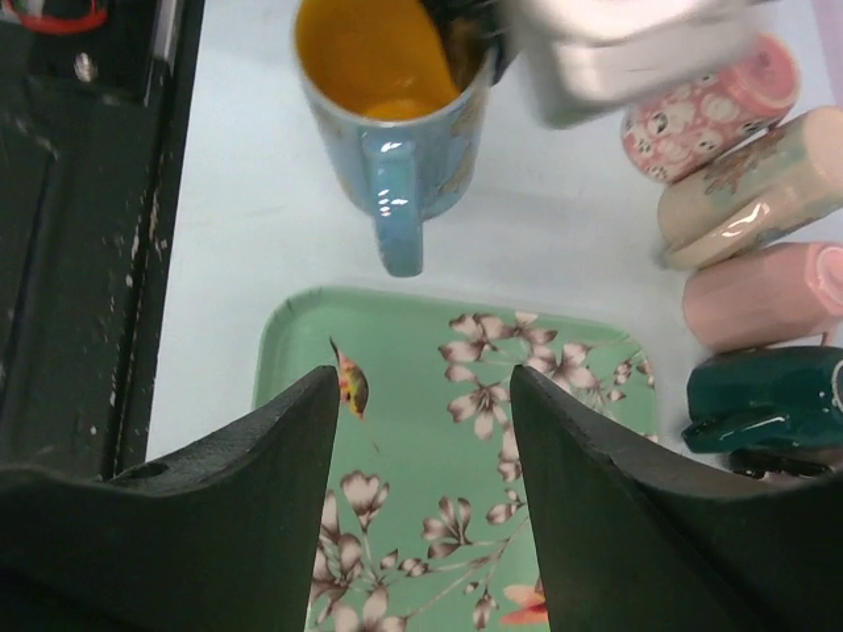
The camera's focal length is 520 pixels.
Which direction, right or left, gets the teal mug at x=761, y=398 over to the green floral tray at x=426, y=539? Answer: left
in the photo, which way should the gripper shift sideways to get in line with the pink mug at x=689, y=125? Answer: right
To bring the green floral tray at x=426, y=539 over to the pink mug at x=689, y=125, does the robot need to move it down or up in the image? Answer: up
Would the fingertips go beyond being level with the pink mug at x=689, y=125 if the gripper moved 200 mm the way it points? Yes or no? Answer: No.
